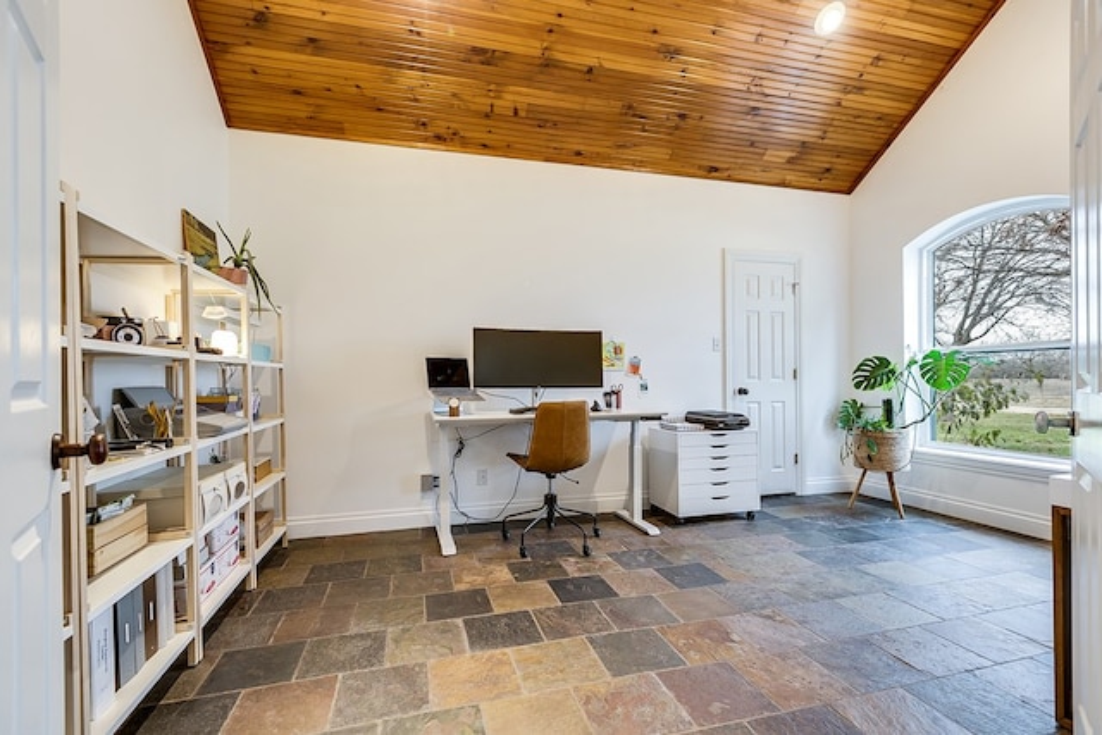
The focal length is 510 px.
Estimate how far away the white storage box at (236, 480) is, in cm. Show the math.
Endpoints: (234, 463), (240, 500)
True size ≈ 16.7 cm
Size in the image = √((240 - 234)² + (500 - 463)²) = 37 px
Depth = focal length · true size / size in the image = 510 · 16.7 / 37 = 230.2 cm
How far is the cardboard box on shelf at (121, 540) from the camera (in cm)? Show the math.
Endpoints: (144, 503), (90, 577)
True size ≈ 28.0 cm
Size in the image = √((144 - 90)² + (577 - 503)²) = 92 px
Depth = focal length · true size / size in the image = 510 · 28.0 / 92 = 155.2 cm
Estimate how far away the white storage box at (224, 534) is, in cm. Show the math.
Endpoints: (206, 546), (239, 522)
True size ≈ 17.8 cm
Size in the image = √((239 - 206)² + (546 - 522)²) = 41 px
Depth = focal length · true size / size in the image = 510 · 17.8 / 41 = 221.4 cm
